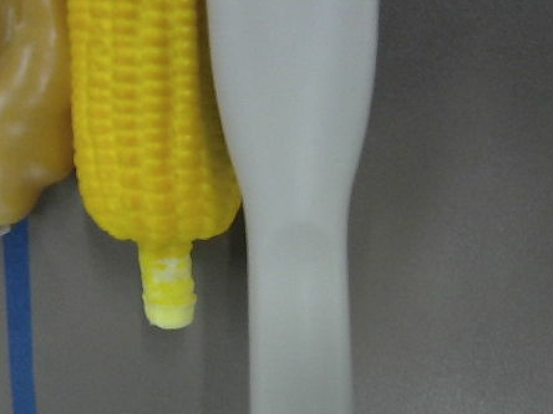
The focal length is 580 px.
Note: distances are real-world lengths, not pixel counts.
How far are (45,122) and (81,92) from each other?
22 mm

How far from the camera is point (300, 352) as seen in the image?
123mm

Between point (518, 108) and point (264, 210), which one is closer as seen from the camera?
point (264, 210)

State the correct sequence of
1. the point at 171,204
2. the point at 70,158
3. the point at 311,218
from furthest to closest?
the point at 70,158 > the point at 171,204 > the point at 311,218

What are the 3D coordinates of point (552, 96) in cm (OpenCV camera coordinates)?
(8.6, -3.5, 18.6)

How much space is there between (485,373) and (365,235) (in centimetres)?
6.7

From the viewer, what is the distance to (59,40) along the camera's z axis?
0.165 metres

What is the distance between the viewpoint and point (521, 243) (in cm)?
19.7

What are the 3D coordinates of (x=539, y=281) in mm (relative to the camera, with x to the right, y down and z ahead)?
(89, 26, 199)

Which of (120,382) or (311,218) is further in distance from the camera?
(120,382)

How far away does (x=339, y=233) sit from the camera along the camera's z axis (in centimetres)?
12.8

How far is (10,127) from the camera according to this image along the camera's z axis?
0.558 ft

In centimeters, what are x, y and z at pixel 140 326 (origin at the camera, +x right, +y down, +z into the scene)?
(-5.2, 4.6, 21.6)

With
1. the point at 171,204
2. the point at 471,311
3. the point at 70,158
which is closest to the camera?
the point at 171,204

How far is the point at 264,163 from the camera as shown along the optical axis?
126mm

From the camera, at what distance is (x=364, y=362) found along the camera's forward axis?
211 mm

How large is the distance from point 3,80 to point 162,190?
59 mm

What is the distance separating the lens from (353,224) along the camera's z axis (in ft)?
0.655

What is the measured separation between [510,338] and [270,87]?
13.6 cm

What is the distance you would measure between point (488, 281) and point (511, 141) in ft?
0.158

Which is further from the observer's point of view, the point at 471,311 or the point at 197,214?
the point at 471,311

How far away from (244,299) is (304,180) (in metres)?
0.096

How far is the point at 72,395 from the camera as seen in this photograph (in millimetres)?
225
